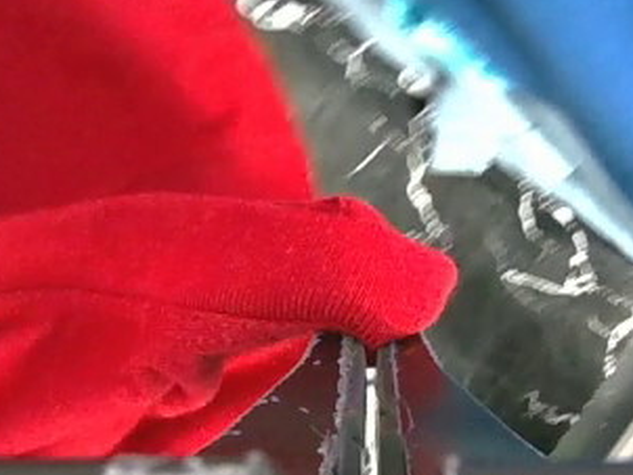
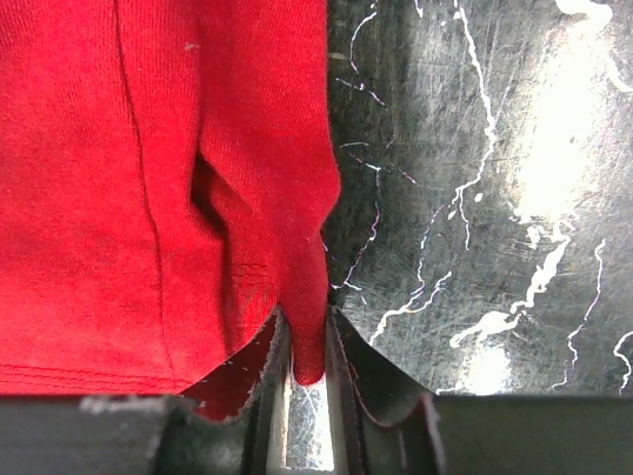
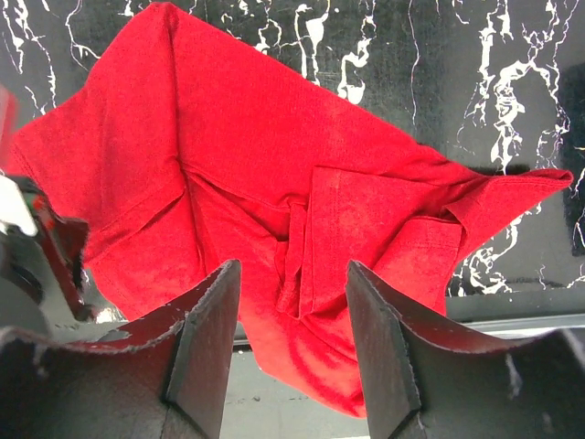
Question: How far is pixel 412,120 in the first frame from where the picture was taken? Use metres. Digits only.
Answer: 0.280

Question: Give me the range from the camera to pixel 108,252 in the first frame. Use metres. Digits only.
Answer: 0.193

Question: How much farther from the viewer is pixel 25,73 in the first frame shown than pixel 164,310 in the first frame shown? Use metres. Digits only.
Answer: 0.049

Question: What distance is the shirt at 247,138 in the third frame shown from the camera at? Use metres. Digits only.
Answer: 0.308

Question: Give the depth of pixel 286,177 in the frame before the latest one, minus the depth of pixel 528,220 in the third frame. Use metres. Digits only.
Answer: -0.216

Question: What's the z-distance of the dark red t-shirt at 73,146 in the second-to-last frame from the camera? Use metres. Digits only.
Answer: 0.119

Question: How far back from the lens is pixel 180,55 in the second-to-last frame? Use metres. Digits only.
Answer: 0.109

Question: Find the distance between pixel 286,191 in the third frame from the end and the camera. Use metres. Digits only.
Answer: 0.252

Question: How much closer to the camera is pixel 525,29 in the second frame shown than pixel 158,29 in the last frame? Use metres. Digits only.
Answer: 0.160

